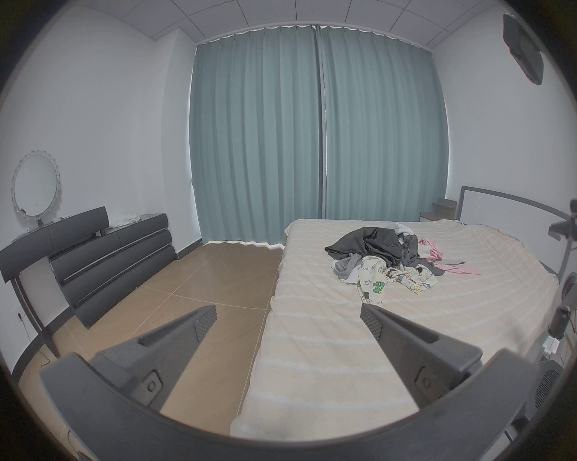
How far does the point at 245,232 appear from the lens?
1.914 metres

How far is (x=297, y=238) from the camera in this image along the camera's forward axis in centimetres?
101.2

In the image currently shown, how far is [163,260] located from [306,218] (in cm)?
162.3

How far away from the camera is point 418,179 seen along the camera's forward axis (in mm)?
1469

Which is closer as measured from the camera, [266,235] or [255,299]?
[255,299]

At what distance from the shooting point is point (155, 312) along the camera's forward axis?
804mm

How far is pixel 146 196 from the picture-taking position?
133.9 centimetres

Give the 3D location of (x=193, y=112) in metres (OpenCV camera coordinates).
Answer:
(-1.167, -1.468, 1.449)

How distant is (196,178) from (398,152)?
7.859ft

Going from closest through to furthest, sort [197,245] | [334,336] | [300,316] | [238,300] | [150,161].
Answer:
[334,336]
[300,316]
[238,300]
[150,161]
[197,245]

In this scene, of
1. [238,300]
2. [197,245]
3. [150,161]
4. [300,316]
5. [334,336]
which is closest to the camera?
[334,336]

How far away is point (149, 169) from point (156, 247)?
83.7 cm

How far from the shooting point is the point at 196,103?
141.1cm

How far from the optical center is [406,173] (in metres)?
1.469

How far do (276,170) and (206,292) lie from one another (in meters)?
1.367

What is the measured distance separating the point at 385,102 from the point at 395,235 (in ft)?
5.626

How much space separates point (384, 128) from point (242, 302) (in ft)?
7.103

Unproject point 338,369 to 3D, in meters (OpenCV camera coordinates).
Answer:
(0.106, 0.288, 0.243)

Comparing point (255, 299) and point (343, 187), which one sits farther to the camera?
point (343, 187)

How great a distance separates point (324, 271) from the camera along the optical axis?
623 millimetres

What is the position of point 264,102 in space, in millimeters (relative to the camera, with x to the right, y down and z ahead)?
(-248, -1400, 1394)

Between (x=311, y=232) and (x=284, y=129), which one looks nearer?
(x=311, y=232)

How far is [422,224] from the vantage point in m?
1.265
